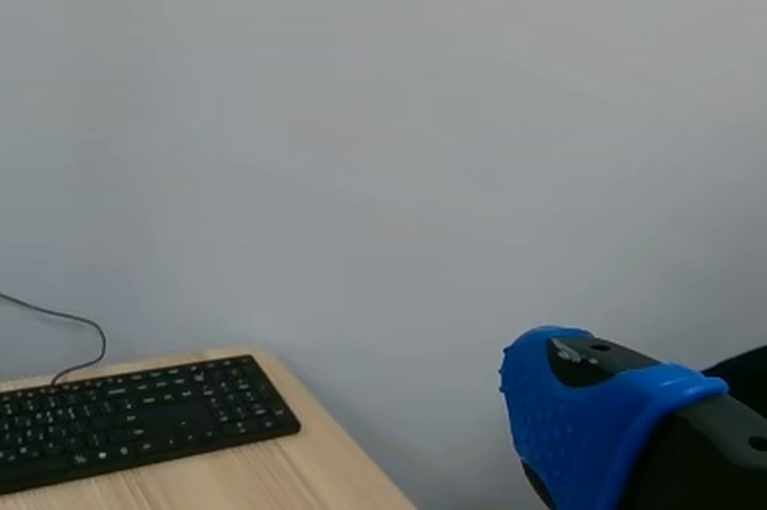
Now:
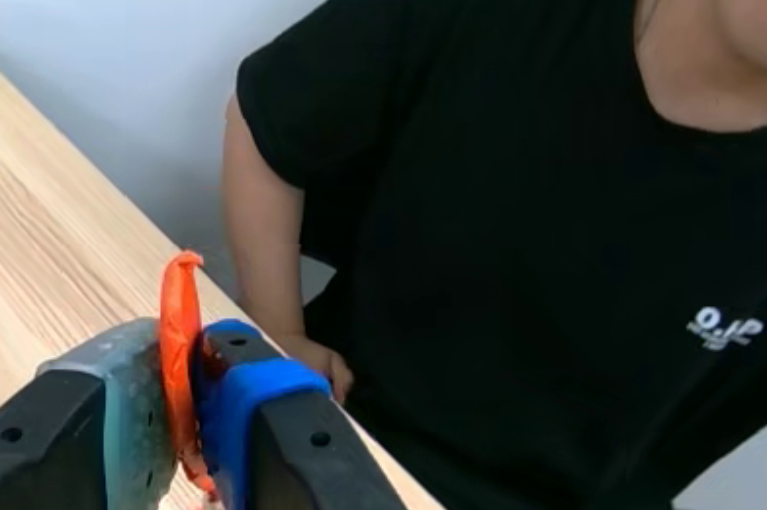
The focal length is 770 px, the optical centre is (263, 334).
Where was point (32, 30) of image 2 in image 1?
[354, 365]
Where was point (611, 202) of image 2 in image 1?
out of view
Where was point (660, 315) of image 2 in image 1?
out of view
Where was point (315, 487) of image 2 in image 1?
on the gripper
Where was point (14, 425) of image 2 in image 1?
on the gripper
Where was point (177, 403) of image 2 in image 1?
out of view
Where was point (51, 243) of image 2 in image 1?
out of view
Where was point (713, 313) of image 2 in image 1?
out of view
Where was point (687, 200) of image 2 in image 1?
out of view
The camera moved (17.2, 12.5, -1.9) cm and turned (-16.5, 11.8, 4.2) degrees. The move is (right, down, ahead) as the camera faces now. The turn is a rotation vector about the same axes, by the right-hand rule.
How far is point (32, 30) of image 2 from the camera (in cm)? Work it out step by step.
Same point in image 1: (354, 365)
Lens distortion: small
Without the rotation = (354, 365) rotated by (16.5, -11.8, -4.2) degrees = (188, 138)
Disparity in x = 188 - 32 = 156 px
Pixels from centre = 188 - 263 = -75 px
Depth = (focal length × move right - pixels from centre × move ahead) / disparity = (770 × 17.2 - (-75) × (-1.9)) / 156 = (13244 - 142.5) / 156 = 13101.5 / 156 = 84.0 cm
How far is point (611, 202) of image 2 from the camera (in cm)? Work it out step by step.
Same point in image 1: out of view, so can't triangulate
Depth ≈ 53.0 cm
